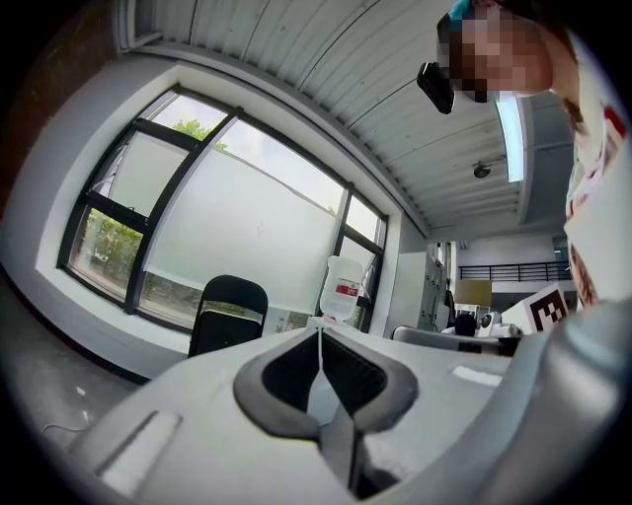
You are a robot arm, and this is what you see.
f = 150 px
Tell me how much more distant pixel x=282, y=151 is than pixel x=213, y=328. 2.5 feet
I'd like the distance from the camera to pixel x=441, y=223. 7.7 feet
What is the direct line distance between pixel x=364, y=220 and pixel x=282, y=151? 4.7 feet
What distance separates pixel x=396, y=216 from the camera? 7.0 feet
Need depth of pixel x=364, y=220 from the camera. 7.1 feet
